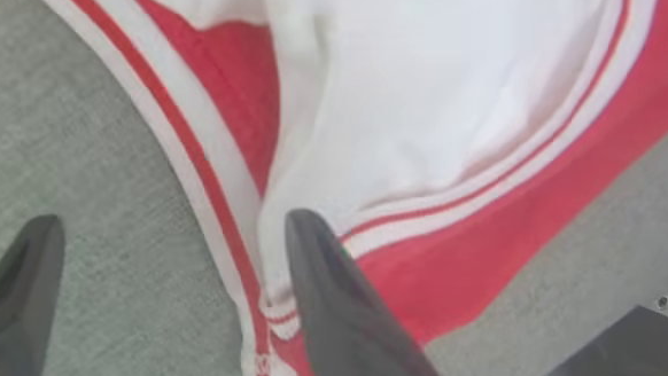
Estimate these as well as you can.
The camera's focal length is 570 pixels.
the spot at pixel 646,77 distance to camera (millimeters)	164
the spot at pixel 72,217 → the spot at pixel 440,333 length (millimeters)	106
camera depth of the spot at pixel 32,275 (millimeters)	81
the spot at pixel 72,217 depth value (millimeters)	128
